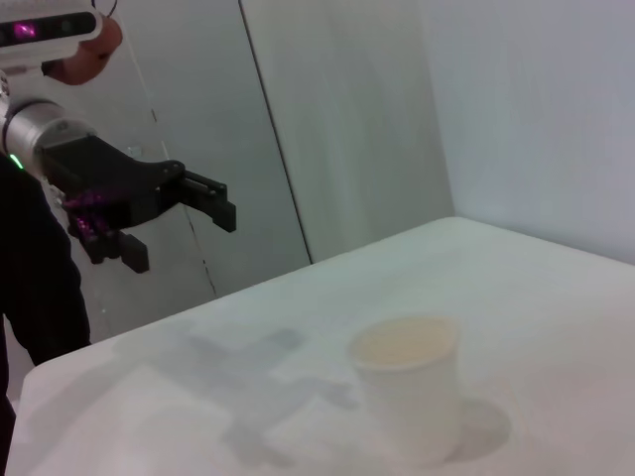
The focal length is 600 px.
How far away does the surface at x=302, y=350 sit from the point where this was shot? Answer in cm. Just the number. 60.6
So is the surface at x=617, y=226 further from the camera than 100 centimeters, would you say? No
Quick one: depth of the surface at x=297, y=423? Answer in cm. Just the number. 48.9
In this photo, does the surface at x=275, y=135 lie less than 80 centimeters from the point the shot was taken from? No
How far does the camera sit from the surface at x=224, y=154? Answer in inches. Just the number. 70.4
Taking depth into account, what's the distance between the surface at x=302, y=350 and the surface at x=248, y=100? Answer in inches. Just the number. 50.5
